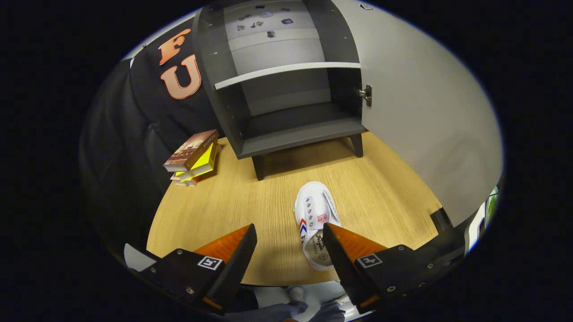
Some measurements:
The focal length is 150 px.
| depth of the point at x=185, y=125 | 0.677 m |
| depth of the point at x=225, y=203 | 0.399 m |
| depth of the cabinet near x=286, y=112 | 0.575 m |
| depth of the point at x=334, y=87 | 0.501 m |
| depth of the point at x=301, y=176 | 0.433 m |
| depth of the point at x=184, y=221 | 0.356 m |
